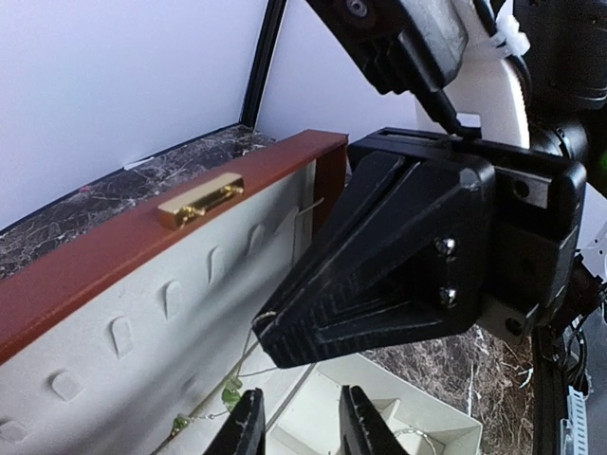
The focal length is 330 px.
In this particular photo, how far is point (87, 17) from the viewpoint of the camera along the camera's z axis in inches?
11.92

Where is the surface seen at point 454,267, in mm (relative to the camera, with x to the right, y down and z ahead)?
(51, 12, 96)

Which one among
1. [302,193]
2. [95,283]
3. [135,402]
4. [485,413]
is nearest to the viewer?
[95,283]

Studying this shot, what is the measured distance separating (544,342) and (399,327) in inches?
19.38

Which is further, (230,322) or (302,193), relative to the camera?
(302,193)

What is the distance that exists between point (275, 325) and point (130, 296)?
50mm

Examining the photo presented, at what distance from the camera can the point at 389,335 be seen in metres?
0.10

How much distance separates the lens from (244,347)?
19.0 centimetres

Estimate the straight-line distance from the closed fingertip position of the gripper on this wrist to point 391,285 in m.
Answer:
0.05

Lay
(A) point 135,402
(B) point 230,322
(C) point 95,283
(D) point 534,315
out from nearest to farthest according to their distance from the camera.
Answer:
1. (C) point 95,283
2. (D) point 534,315
3. (A) point 135,402
4. (B) point 230,322

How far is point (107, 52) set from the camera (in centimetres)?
36.5

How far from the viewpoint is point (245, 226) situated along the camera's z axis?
14.7cm

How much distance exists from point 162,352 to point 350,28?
138 mm

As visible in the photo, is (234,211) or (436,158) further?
(234,211)

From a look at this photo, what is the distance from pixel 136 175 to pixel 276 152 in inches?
15.89

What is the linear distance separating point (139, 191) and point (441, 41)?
1.516 feet

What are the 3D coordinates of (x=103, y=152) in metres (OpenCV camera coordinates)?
(-0.310, -0.124, 0.455)

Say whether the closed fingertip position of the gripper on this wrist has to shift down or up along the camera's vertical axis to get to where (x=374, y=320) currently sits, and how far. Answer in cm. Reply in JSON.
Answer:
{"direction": "up", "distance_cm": 2.2}

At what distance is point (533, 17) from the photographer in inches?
3.72

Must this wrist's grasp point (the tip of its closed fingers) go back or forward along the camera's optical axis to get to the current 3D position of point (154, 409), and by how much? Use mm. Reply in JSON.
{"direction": "forward", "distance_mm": 32}

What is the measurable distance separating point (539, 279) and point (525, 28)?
110 mm

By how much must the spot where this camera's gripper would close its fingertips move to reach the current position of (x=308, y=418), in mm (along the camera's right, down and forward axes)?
(10, 118, 168)

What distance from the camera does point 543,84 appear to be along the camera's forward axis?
0.11 m

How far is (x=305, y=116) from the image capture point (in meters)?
0.73

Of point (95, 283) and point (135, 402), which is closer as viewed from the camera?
point (95, 283)

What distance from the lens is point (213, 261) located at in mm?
134

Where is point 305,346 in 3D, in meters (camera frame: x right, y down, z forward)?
(0.003, 0.036, 0.096)
